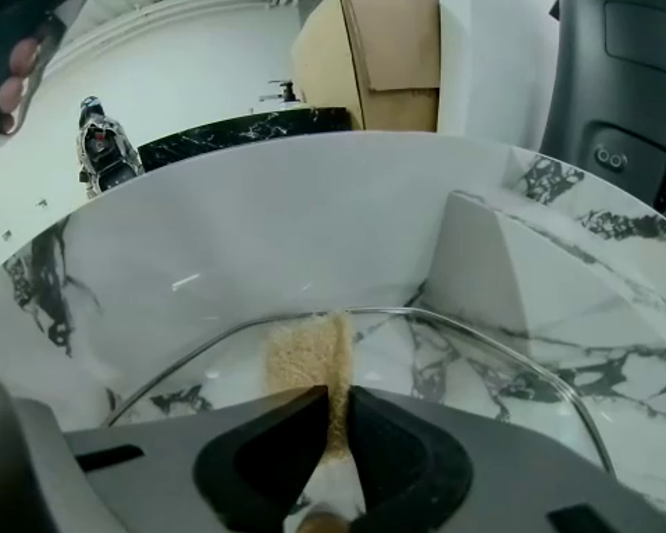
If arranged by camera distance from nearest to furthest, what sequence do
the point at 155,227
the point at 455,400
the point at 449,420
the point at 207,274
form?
the point at 449,420, the point at 155,227, the point at 207,274, the point at 455,400

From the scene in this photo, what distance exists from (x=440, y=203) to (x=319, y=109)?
46.8cm

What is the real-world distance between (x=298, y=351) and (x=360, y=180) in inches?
4.14

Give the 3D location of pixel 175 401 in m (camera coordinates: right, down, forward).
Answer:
(-0.137, 0.114, 0.136)

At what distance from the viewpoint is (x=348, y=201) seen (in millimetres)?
120

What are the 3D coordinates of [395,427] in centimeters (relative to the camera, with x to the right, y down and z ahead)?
(2.3, 5.8, 6.1)

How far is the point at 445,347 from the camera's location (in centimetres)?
17.7

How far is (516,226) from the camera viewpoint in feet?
0.337

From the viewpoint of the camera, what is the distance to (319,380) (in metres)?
0.107

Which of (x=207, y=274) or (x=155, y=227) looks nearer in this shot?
(x=155, y=227)

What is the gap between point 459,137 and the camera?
123 millimetres

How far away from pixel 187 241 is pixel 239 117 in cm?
46.6

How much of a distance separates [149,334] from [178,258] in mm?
63

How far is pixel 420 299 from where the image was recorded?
210mm

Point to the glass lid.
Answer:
(484,377)

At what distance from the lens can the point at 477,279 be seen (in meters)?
0.140

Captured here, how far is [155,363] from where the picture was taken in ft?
0.389

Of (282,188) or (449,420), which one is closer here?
(449,420)
